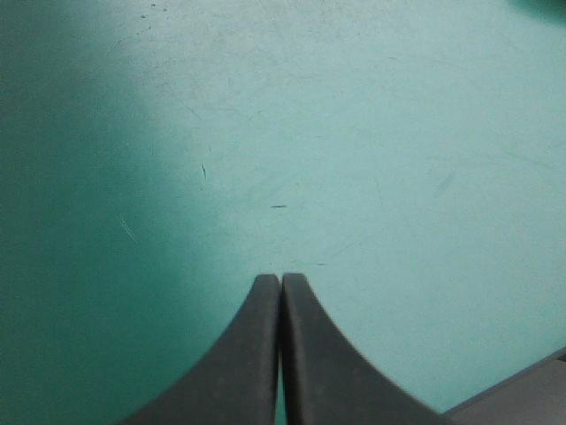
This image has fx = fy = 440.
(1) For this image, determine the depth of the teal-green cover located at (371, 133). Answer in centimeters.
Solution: The depth is 27.4 centimeters.
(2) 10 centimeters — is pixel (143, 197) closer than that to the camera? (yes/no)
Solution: no
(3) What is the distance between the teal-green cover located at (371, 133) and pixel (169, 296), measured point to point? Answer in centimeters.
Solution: Close to 15.3 centimeters.
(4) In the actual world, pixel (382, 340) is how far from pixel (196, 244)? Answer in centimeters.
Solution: 11.0 centimeters
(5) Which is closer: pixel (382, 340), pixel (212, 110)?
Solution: That would be pixel (382, 340).
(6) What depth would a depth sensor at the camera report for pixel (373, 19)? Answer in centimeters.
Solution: Depth: 31.6 centimeters.
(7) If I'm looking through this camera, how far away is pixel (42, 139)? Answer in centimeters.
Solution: Roughly 27.4 centimeters from the viewpoint.
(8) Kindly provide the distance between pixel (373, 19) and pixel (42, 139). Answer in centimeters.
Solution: It's about 23.7 centimeters.
